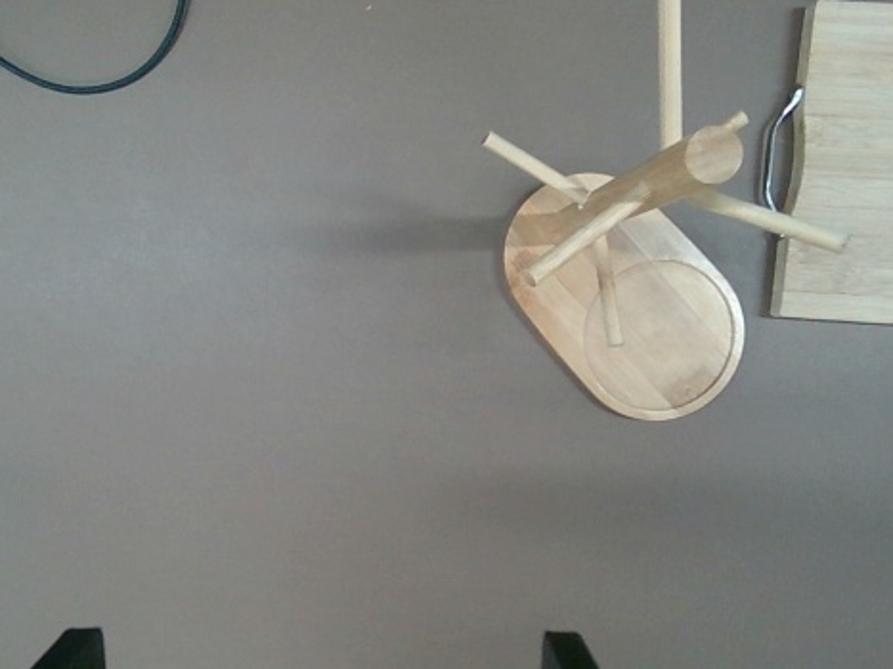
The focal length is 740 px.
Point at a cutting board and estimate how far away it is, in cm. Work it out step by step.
Location: (871, 165)
Opposite edges: (872, 321), (889, 4)
Size in the image = √((889 − 872)² + (321 − 4)²) = 317 px
True size ≈ 23.7 cm
Depth = focal length × true size / size in the image = 740 × 23.7 / 317 = 55.3 cm
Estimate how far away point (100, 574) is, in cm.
63.2
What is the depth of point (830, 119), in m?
0.564
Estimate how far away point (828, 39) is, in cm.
55.8
